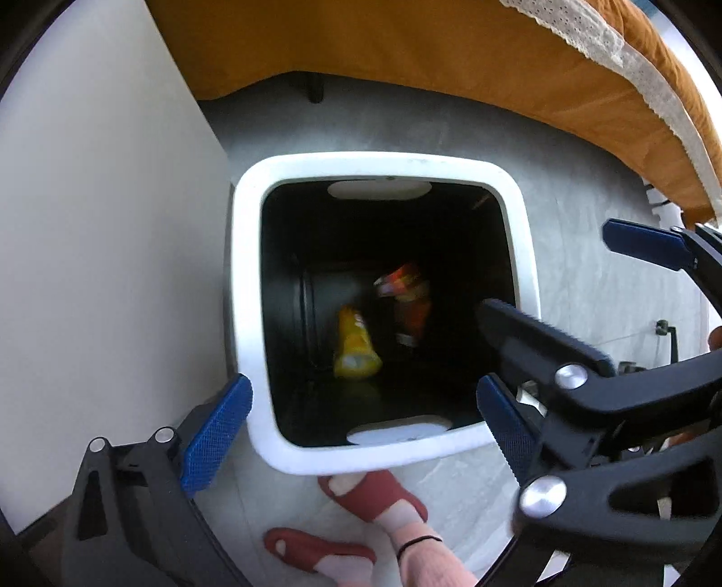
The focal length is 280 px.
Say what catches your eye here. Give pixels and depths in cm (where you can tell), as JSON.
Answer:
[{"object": "red box", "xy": [406, 298]}, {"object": "orange juice cup", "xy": [354, 348], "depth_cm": 33.4}, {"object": "white-rimmed bin", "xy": [244, 280], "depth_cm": 15.5}]

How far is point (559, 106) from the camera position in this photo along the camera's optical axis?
32.8cm

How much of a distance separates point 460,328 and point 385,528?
1.217ft

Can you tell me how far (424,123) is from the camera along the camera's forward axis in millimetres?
491

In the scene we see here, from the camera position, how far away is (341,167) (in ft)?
0.539

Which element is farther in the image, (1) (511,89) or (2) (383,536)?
(2) (383,536)

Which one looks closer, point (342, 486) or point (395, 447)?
point (395, 447)

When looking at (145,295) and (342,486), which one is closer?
(145,295)

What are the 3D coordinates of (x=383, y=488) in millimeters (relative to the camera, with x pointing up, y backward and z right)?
(-318, -409, 40)

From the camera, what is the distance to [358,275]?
17.61 inches

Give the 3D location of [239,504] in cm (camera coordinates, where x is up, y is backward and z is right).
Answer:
(-40.1, -41.6, -24.3)

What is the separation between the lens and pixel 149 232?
6.98 inches

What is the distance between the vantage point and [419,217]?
256 millimetres

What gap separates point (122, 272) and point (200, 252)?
14.8cm

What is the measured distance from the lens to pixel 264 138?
452 mm

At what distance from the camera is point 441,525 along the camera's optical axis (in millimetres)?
457

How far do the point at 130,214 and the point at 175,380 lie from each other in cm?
15.7

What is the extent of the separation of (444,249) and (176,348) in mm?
302
